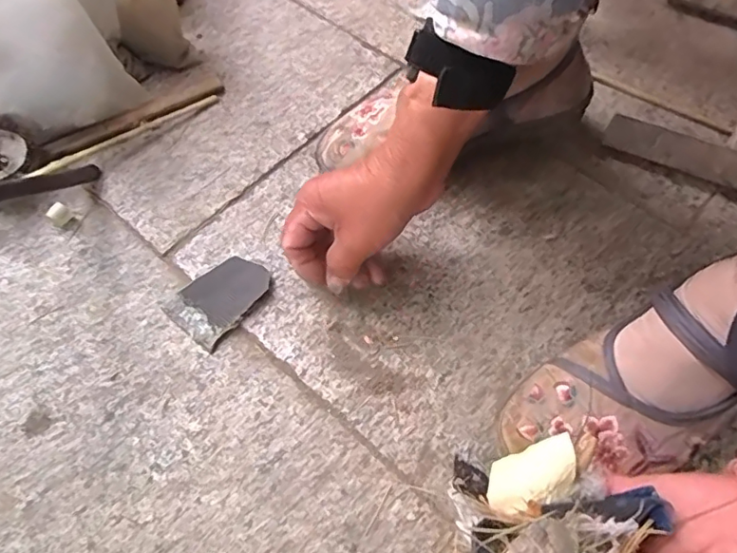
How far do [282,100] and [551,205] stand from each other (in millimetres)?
267

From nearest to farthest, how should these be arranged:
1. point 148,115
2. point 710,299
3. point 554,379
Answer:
point 710,299 → point 554,379 → point 148,115

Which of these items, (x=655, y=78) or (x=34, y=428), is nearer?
(x=34, y=428)

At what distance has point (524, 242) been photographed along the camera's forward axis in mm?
437

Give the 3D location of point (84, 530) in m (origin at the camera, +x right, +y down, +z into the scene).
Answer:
(-0.174, 0.156, 0.327)

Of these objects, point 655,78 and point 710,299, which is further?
point 655,78

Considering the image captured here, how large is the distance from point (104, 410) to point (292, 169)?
0.792 feet

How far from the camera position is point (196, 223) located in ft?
1.457

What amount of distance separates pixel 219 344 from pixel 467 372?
0.181 meters

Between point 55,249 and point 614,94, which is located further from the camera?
point 614,94

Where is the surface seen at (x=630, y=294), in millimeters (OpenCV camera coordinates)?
(203, 14, 414)

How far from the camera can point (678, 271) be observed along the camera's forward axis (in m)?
0.424

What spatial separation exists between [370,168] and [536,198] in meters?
0.188

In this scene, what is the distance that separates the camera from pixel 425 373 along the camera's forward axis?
0.381 metres

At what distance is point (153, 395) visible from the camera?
0.372 metres

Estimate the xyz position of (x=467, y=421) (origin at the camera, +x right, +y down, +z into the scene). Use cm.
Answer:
(6.8, 9.9, 36.5)

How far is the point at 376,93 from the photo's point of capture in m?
0.518

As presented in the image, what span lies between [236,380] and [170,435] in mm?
55

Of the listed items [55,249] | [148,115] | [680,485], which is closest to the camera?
[680,485]

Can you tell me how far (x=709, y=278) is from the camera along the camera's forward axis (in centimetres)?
31.3

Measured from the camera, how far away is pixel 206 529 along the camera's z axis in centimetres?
32.9

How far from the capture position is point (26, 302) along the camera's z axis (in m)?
0.406

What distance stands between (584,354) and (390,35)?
1.271 ft
